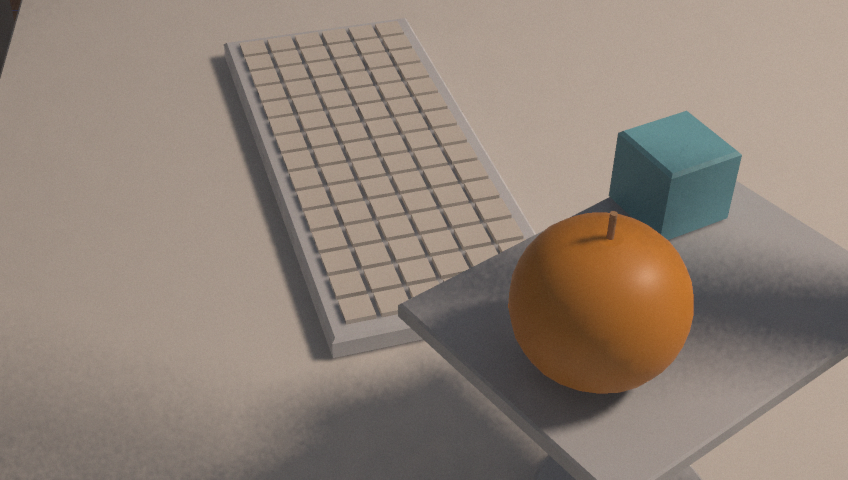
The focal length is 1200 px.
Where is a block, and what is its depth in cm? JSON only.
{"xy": [674, 174], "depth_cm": 46.2}
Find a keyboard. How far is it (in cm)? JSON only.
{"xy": [371, 173], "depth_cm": 70.3}
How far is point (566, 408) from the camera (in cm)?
41.5
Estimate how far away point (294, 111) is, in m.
0.76
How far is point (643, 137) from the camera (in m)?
0.48
